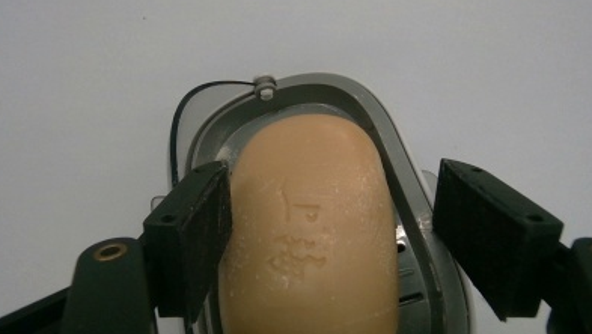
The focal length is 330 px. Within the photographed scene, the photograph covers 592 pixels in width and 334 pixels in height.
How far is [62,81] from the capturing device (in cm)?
19.5

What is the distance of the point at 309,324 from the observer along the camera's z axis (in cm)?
7.0

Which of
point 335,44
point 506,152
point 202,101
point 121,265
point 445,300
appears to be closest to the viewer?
point 121,265

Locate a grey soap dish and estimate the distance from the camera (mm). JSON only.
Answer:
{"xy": [386, 142], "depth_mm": 116}

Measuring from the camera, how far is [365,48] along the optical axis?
210mm

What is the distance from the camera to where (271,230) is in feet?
0.26

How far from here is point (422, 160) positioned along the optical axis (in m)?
0.17

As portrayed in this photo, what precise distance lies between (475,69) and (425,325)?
0.17 meters

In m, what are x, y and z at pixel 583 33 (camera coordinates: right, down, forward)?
(0.196, -0.091, 0.219)

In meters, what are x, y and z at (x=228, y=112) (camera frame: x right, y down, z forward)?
(-0.028, -0.023, 0.137)

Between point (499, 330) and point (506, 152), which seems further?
point (506, 152)

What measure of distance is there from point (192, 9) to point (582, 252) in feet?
0.79

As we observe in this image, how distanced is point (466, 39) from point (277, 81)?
15.2 cm

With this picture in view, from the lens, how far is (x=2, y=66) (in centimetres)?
19.9

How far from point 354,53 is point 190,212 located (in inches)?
6.82

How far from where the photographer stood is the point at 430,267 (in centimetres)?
8.9

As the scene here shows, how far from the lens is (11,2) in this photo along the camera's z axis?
225 mm

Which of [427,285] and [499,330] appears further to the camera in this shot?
[499,330]
